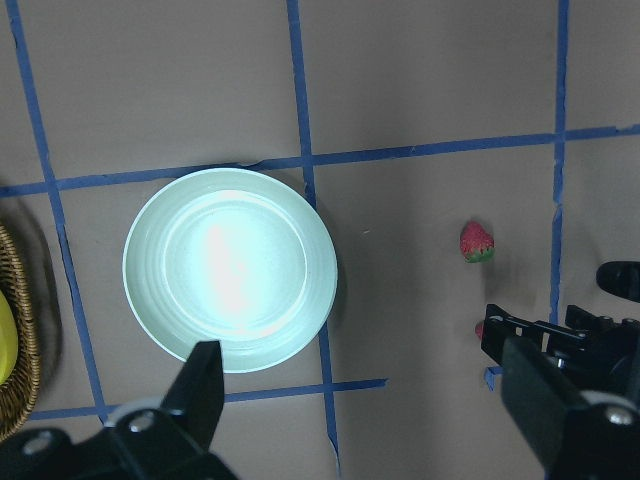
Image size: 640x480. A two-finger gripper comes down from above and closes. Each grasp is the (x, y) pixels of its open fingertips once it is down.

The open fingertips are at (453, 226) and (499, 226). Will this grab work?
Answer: No

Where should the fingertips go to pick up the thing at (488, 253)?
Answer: [[449, 242], [498, 239]]

